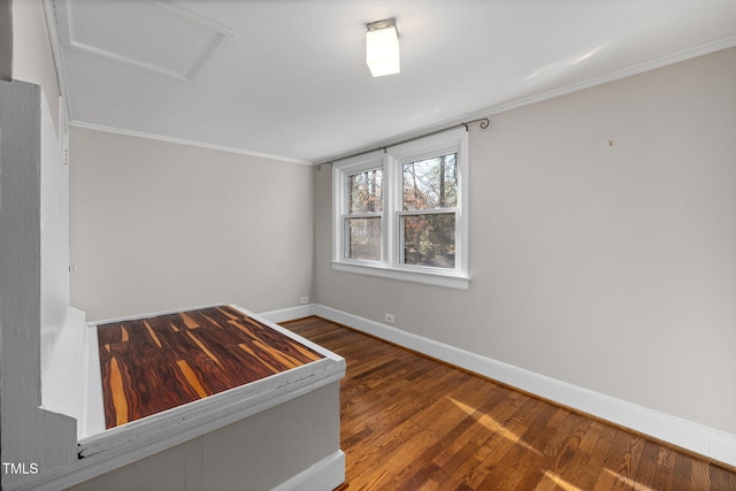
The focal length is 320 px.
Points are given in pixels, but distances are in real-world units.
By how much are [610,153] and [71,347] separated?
9.84 ft

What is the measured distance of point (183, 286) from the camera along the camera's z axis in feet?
11.4

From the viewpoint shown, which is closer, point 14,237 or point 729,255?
point 14,237

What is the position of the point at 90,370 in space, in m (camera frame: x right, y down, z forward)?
(-1.06, 0.48, 1.21)

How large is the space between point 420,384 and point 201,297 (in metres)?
2.59

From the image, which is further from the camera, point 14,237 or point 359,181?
point 359,181

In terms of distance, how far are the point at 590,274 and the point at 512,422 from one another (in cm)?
112

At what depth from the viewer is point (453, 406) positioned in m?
2.26

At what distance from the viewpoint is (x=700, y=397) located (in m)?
1.78

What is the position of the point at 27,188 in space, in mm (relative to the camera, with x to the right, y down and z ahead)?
(-808, -136, 751)

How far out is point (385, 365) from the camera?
293cm

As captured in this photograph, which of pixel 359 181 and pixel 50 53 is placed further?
pixel 359 181

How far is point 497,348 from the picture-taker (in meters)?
2.63

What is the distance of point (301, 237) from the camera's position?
4477 millimetres

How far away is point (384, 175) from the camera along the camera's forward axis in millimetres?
3547

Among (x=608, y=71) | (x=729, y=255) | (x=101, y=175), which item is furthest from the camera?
(x=101, y=175)

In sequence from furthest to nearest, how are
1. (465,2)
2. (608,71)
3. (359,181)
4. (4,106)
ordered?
1. (359,181)
2. (608,71)
3. (465,2)
4. (4,106)

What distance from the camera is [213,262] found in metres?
3.69

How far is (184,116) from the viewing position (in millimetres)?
2744

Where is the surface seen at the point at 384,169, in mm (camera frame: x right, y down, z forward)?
(186, -847, 3535)

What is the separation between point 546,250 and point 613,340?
707mm

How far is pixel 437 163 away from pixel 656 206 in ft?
5.62

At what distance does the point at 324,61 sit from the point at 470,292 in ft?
6.92
